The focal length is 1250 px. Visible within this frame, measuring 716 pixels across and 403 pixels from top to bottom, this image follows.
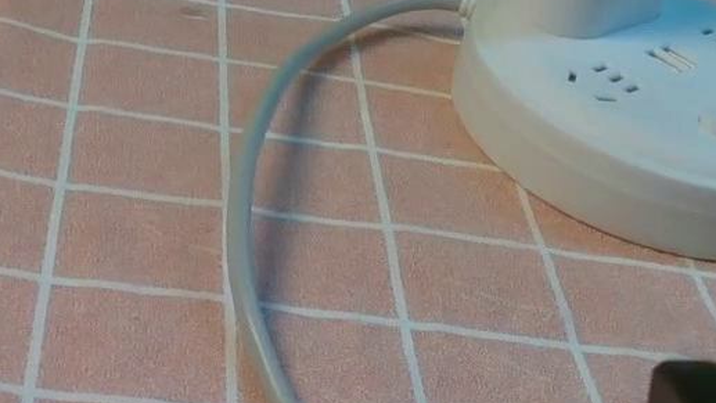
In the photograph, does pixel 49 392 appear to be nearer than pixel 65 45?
Yes

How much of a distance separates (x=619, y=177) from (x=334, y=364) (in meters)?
0.114

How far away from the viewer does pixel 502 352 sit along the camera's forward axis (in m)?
0.338

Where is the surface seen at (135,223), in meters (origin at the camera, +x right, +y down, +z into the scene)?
(-0.061, 0.006, 0.341)

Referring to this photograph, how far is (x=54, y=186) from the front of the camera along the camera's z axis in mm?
346

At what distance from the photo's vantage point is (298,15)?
453mm

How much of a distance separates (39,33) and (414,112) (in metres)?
0.127

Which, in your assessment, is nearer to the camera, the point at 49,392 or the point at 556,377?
the point at 49,392

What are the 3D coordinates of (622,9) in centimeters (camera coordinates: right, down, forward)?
(8.8, -6.4, 42.2)

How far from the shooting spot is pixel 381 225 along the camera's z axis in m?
0.369

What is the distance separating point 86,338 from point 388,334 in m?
0.079

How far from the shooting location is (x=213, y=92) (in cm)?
40.2

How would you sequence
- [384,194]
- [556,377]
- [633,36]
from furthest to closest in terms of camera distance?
1. [633,36]
2. [384,194]
3. [556,377]

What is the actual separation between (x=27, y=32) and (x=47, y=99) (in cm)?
3.8

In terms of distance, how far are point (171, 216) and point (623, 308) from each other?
0.432ft

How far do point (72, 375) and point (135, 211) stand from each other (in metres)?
0.065

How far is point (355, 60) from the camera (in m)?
0.438

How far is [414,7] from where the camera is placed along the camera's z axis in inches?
18.37

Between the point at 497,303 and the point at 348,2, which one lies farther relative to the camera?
the point at 348,2

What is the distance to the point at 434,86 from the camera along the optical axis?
17.22 inches

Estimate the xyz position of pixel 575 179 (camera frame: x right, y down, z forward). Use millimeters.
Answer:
(66, -7, 385)

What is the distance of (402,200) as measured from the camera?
1.250 ft

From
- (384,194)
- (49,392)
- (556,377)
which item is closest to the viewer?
(49,392)
